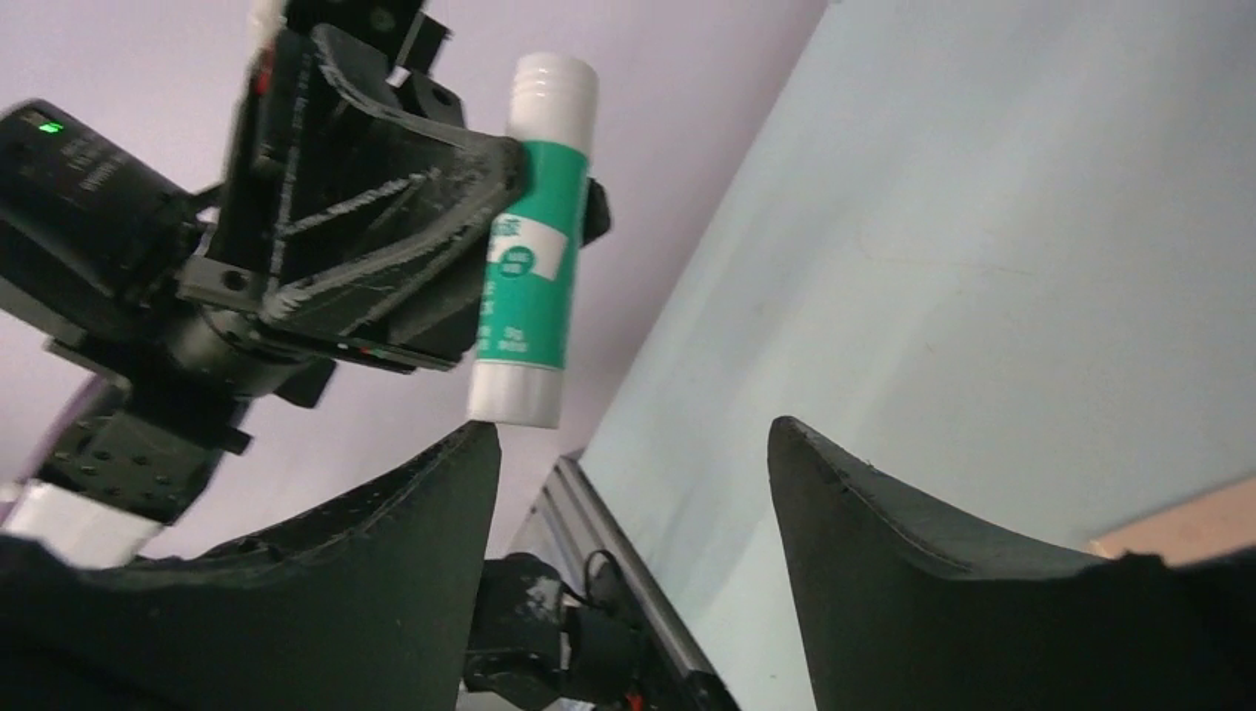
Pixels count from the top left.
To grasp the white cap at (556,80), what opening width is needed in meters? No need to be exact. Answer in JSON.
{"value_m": 0.02}
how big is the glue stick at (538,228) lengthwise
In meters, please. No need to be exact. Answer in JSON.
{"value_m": 0.08}
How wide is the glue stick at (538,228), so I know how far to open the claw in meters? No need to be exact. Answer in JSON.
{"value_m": 0.02}
